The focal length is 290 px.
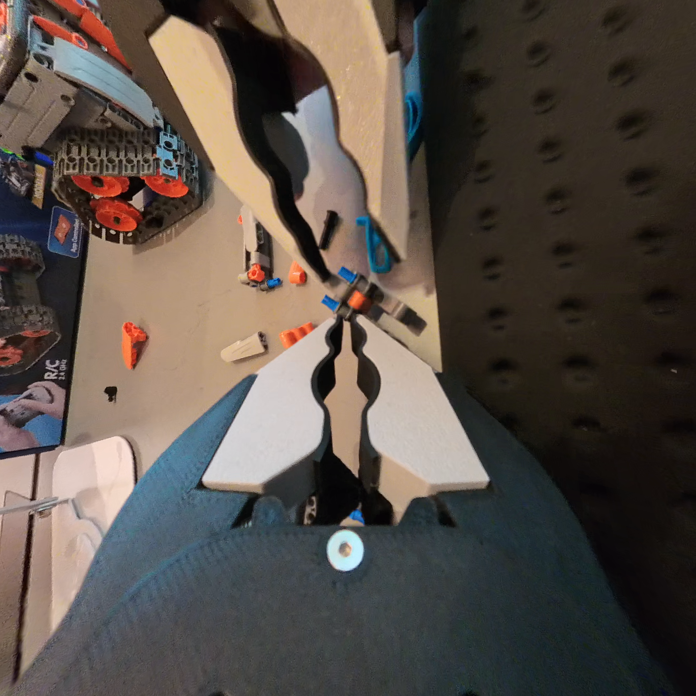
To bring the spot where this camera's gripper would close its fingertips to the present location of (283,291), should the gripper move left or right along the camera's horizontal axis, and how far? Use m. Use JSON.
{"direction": "left", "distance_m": 0.045}

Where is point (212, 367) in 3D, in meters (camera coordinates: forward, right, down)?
(0.231, -0.107, 0.015)

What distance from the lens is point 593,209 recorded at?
0.353ft

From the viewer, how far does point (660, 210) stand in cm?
9.9

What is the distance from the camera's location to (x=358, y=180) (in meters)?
0.18

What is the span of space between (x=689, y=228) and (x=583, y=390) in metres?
0.06

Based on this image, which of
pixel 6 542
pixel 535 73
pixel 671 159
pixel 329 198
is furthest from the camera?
pixel 6 542

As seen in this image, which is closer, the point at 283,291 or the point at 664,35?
the point at 664,35

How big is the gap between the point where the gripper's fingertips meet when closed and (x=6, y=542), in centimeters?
58.8

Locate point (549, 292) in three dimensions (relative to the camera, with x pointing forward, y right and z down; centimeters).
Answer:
(11.2, 7.7, -2.1)

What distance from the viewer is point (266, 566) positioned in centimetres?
4.7

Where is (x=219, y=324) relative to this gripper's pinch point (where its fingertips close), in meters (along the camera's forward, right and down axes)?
(0.080, -0.102, -0.003)

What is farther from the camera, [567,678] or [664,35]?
[664,35]

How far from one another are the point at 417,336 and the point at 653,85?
123mm

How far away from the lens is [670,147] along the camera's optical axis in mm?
99

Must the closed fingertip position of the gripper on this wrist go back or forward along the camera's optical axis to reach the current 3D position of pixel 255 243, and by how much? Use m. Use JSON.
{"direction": "forward", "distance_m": 0.047}

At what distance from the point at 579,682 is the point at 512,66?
0.619ft

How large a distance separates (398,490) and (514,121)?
0.15 m

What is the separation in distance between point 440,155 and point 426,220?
0.098 feet

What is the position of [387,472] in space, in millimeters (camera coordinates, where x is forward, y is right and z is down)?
(68, 9, 29)

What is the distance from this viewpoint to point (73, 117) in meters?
0.21

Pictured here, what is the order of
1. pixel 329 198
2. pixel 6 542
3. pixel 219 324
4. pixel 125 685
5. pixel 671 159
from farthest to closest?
1. pixel 6 542
2. pixel 219 324
3. pixel 329 198
4. pixel 671 159
5. pixel 125 685

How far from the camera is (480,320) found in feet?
0.40

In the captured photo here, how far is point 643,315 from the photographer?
99 millimetres

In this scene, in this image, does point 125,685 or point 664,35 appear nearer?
point 125,685

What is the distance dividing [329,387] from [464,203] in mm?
101

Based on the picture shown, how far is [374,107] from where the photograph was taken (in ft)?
0.30
